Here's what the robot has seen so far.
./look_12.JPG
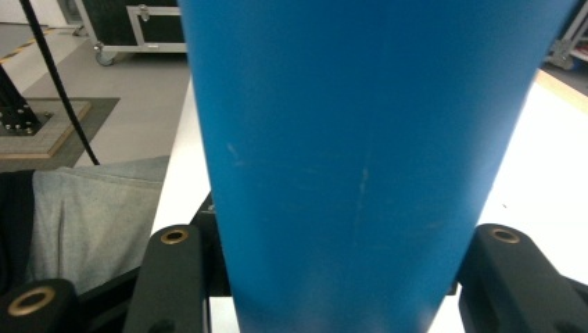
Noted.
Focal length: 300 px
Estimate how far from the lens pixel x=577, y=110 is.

About 15.6 in

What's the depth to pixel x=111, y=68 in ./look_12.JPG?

About 70.9 in

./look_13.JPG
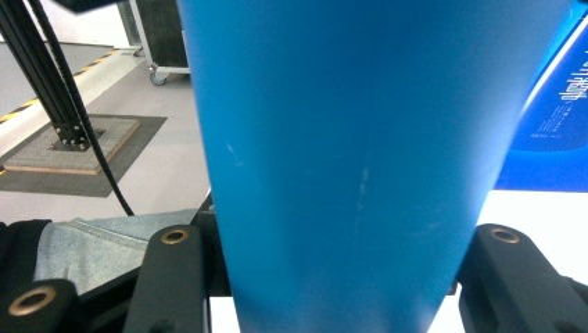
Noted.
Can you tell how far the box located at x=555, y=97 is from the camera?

About 8.1 in

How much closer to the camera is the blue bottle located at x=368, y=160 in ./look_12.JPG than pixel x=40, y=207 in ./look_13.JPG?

40.6 in

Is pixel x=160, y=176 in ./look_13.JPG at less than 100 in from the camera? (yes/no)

Yes

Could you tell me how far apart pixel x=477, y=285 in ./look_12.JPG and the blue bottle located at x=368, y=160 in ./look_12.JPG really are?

About 2.0 in

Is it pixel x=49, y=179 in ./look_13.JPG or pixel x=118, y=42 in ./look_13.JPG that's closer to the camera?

Pixel x=49, y=179 in ./look_13.JPG

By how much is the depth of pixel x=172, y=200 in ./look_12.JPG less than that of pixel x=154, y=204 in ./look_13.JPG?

33.7 in

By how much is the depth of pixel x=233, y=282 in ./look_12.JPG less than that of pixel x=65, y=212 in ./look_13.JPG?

38.7 in

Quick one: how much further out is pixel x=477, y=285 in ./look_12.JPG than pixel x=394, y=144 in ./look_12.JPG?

About 1.1 in

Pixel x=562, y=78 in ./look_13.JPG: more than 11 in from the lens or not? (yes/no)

No

